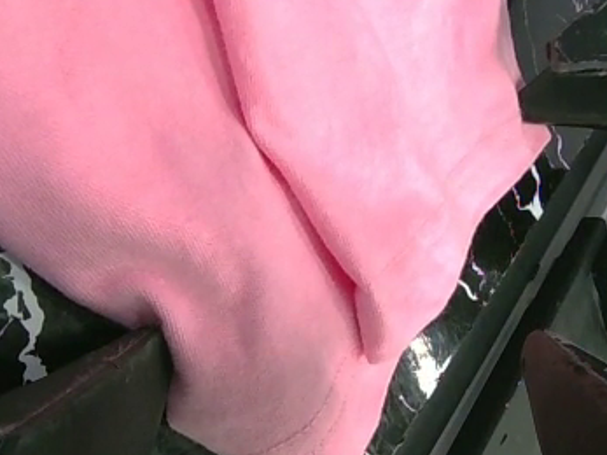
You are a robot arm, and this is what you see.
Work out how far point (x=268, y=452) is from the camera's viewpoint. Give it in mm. 158
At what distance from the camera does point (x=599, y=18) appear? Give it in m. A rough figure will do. 0.22
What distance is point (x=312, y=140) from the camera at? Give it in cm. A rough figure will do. 17
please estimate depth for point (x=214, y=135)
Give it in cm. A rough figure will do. 16
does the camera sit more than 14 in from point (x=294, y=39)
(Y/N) N
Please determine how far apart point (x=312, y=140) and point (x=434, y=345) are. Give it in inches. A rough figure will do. 4
